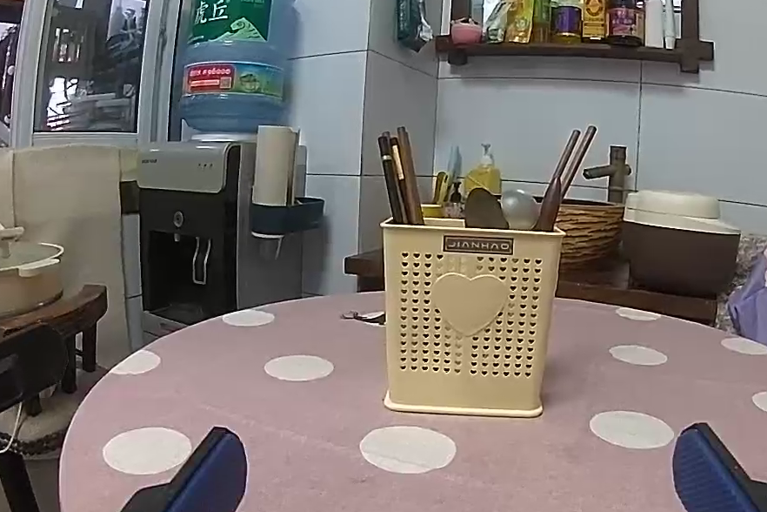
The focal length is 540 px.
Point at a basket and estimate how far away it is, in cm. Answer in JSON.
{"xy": [465, 341], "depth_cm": 42.7}
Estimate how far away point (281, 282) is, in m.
1.238
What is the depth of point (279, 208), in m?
1.065
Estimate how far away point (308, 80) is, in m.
1.229
